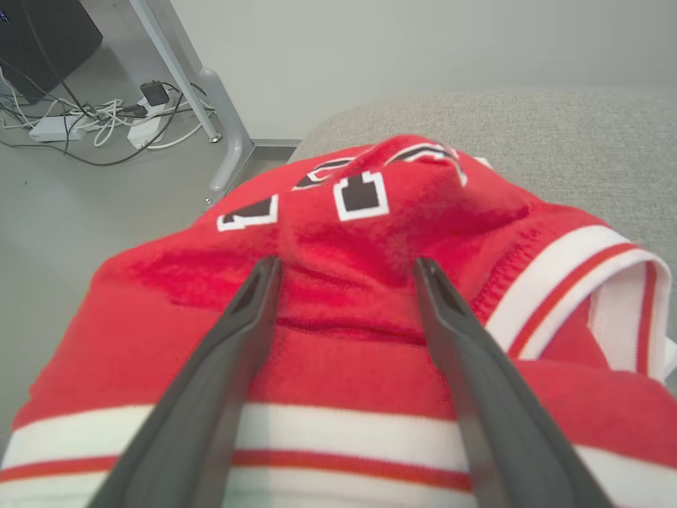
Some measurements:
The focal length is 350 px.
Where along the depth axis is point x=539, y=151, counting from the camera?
22.6 cm
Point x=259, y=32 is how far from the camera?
60.3 cm
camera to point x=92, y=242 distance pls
97.1 cm
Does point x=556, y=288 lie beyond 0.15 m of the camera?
no
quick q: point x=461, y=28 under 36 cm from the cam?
no
